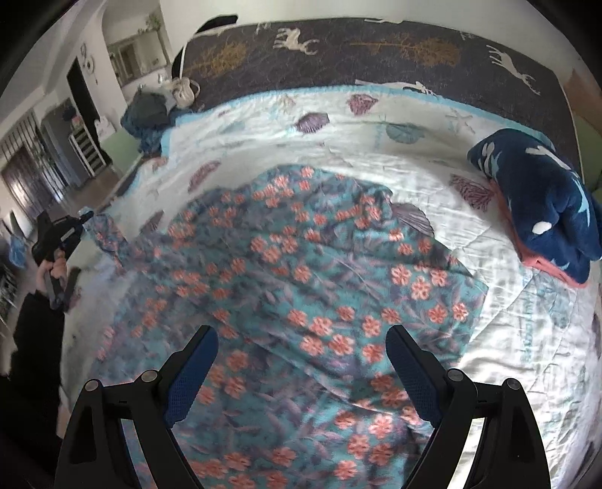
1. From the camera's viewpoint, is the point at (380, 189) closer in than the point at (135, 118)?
Yes.
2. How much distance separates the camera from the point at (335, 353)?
17.8 cm.
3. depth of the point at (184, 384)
7.0 cm.
